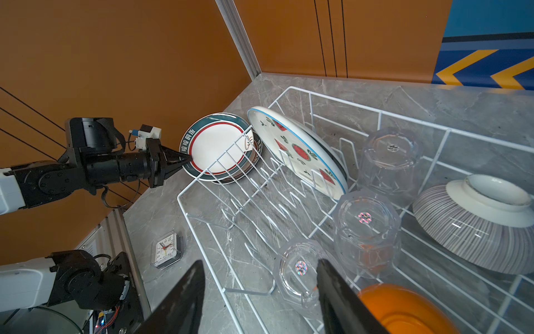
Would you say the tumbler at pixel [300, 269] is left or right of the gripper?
For the tumbler at pixel [300, 269], it's right.
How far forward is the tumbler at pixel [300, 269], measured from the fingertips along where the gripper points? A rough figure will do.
3 inches forward.
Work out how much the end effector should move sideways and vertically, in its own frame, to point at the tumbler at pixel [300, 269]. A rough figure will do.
It's 2 inches right and 4 inches down.
